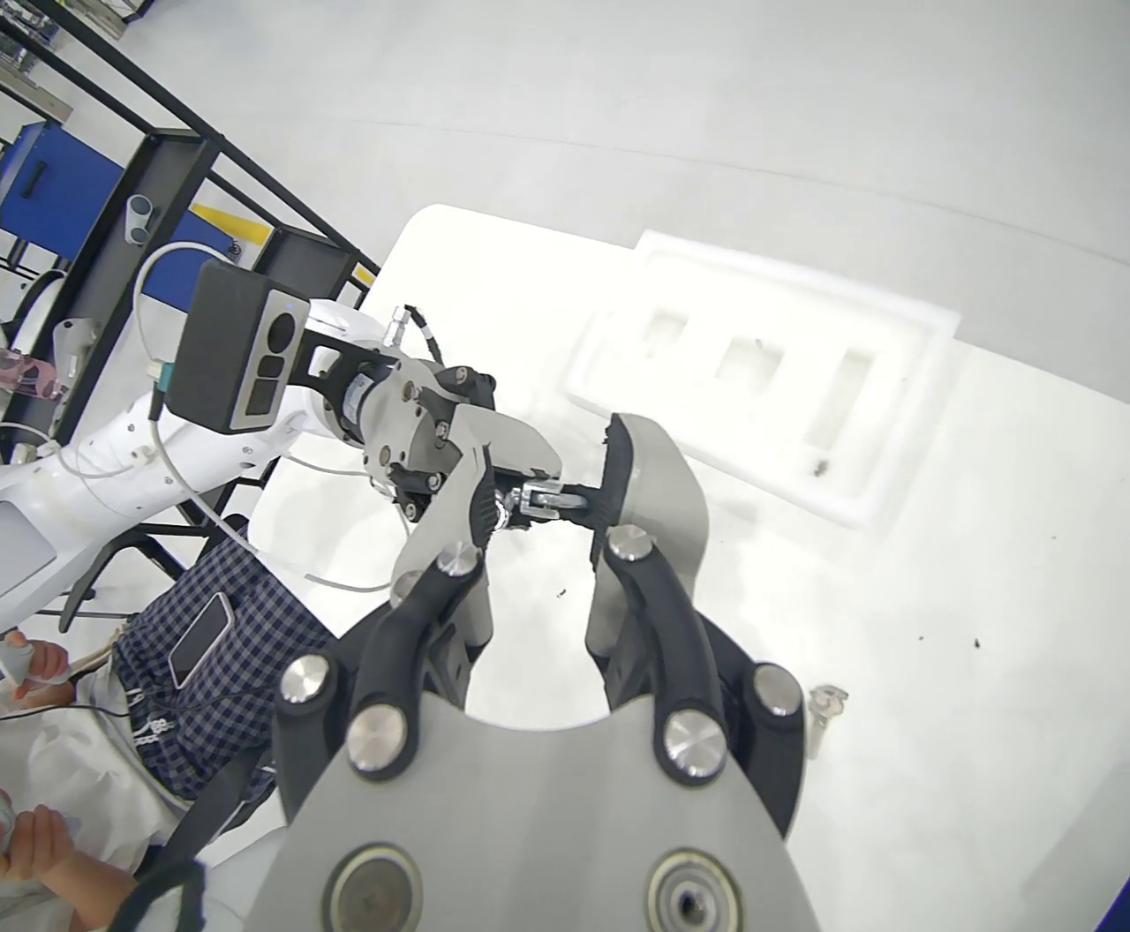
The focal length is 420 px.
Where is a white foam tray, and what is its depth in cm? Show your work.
Position in the image: (787, 377)
Opposite edges: (613, 295), (915, 425)
Size in the image = sqrt((915 - 613)^2 + (425 - 295)^2) = 329 px
Real size: about 31.3 cm
Depth = focal length * real size / size in the image = 420 * 31.3 / 329 = 40.0 cm
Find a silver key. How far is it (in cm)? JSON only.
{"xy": [825, 700], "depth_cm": 35.2}
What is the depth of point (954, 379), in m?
0.361
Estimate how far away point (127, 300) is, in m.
0.704
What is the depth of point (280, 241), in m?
1.148
